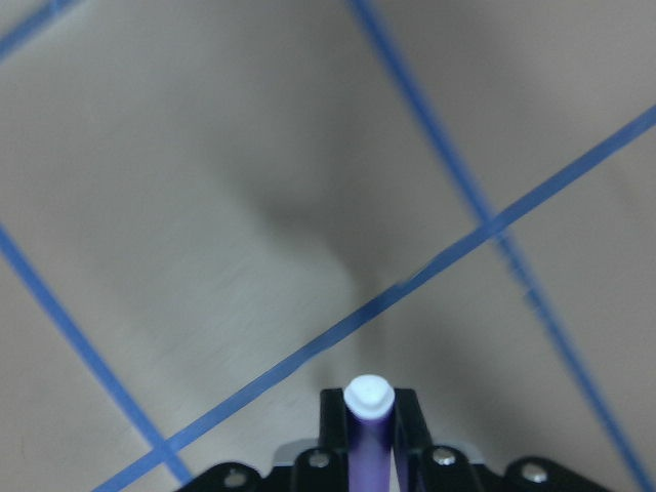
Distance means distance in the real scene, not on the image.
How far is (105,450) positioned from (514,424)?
272 millimetres

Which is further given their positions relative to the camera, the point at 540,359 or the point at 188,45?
the point at 540,359

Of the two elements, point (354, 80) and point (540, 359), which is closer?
point (354, 80)

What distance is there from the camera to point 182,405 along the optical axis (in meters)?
0.309

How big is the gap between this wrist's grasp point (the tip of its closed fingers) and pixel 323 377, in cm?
15.3

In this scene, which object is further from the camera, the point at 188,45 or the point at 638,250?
the point at 638,250

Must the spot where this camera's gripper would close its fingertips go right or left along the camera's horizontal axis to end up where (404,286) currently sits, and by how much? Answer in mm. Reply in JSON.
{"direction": "right", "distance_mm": 34}

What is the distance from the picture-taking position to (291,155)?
0.295 meters

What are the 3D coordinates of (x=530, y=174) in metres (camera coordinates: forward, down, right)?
(0.302, -0.045, 0.126)

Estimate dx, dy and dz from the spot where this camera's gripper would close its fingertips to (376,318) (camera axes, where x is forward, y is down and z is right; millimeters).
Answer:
(146, -11, 17)

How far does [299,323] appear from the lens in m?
0.305

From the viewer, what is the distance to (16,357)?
11.91 inches

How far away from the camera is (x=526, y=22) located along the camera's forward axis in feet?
0.965

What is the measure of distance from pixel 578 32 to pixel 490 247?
145 mm

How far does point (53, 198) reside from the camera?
0.962 feet

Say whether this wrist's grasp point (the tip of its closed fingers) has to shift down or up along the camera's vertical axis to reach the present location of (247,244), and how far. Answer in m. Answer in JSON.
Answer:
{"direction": "up", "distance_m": 0.059}

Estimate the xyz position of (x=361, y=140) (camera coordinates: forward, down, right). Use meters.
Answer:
(0.296, -0.065, 0.018)

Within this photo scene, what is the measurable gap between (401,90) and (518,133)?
0.259 feet

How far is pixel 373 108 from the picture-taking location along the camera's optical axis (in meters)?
0.295

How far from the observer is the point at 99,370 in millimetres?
305

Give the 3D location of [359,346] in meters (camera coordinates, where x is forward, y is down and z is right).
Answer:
(0.309, 0.066, 0.017)

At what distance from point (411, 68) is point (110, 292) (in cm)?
23.6

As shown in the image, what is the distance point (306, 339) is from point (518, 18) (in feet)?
0.792

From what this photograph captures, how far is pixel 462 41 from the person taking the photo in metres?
0.294

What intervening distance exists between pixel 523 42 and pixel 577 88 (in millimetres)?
45
